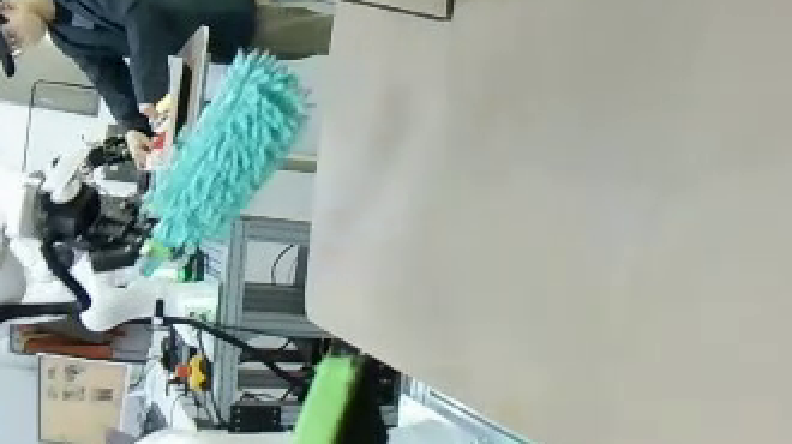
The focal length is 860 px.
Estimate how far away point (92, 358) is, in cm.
288.5
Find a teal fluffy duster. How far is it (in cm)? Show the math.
Position in the image: (238, 142)
Edges: (190, 133), (263, 184)
Size in pixels = √((263 − 190)² + (184 − 133)²) = 89 px
True size ≈ 10.0 cm
Depth = focal length × true size ÷ size in pixels = 860 × 10.0 ÷ 89 = 96.6 cm
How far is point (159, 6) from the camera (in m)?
2.289
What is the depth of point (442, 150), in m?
0.874
